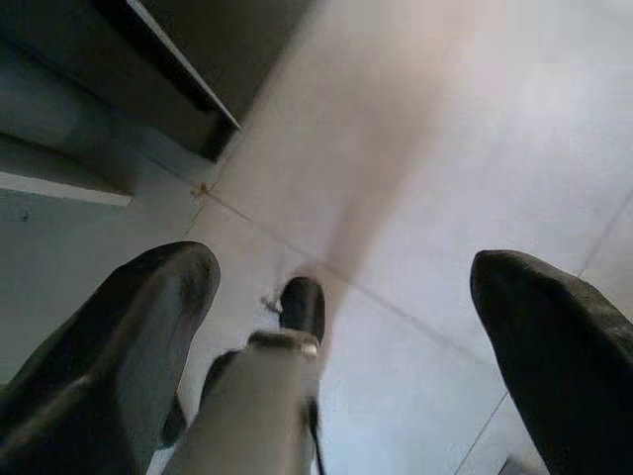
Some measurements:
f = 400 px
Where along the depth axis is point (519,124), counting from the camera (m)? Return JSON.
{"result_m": 0.619}

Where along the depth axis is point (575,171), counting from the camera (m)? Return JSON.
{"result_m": 0.611}

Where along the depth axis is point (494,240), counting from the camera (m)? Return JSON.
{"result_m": 0.615}

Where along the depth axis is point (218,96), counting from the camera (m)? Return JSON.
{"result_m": 0.519}

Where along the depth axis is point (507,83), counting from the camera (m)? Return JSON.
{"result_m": 0.621}

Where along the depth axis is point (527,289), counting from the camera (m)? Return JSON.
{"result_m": 0.079}

